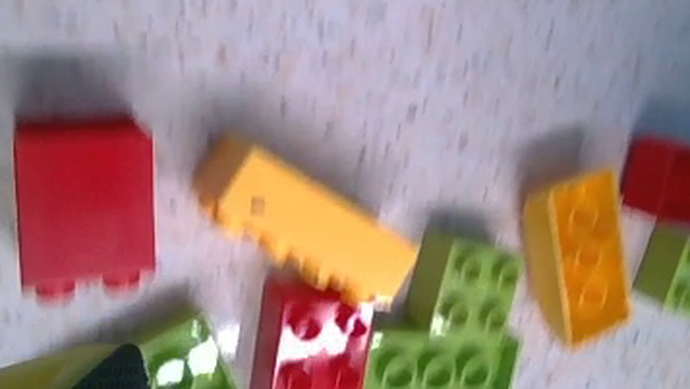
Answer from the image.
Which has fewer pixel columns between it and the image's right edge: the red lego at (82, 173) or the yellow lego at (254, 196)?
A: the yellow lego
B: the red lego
A
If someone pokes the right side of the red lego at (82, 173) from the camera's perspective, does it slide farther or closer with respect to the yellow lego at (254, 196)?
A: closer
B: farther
B
